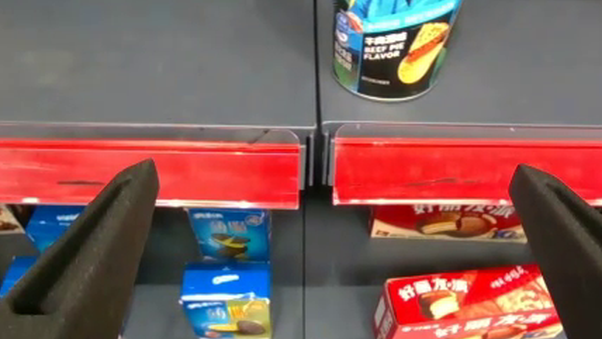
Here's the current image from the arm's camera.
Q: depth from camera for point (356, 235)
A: 0.631 metres
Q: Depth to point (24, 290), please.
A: 0.078 metres
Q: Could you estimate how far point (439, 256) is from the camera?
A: 0.609 metres
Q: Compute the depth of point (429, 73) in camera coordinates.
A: 0.254 metres
